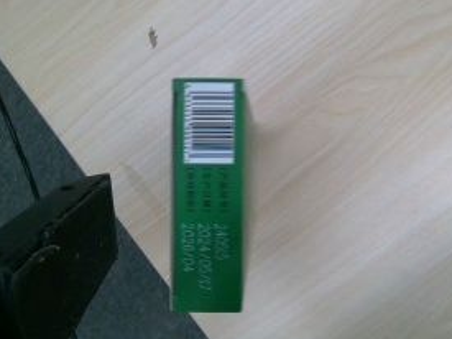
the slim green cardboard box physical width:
2.7 centimeters.
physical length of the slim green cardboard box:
9.1 centimeters.
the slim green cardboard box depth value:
13.8 centimeters.
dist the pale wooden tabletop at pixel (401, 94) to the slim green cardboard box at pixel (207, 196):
19.6 centimeters.
